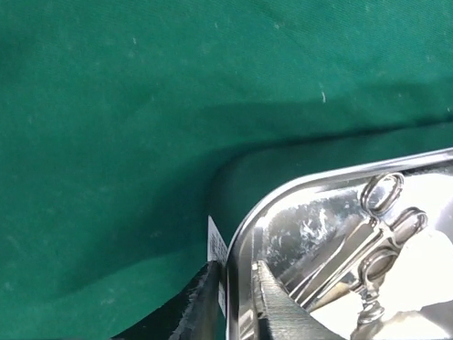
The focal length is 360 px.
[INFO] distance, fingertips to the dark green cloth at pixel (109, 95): 8.0 cm
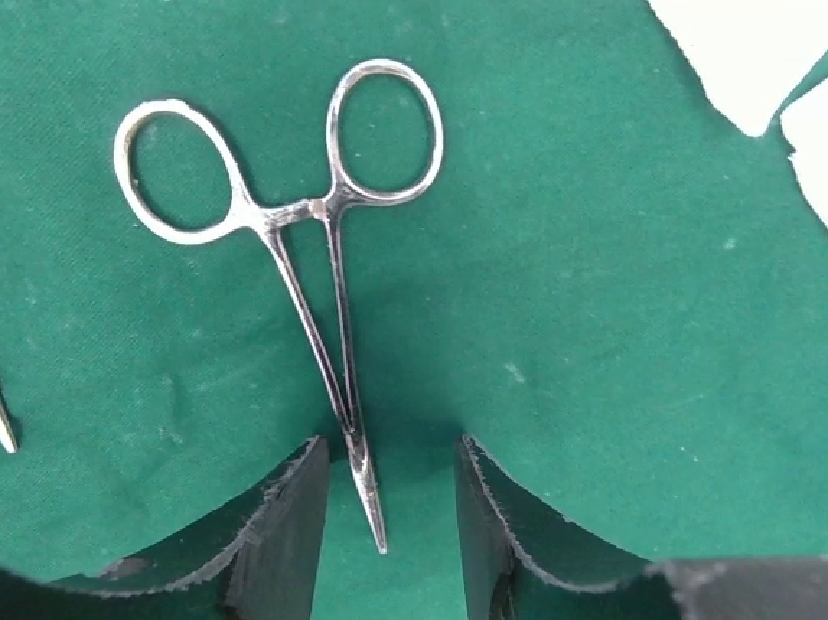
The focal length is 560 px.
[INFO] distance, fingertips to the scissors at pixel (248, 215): 6.7 cm
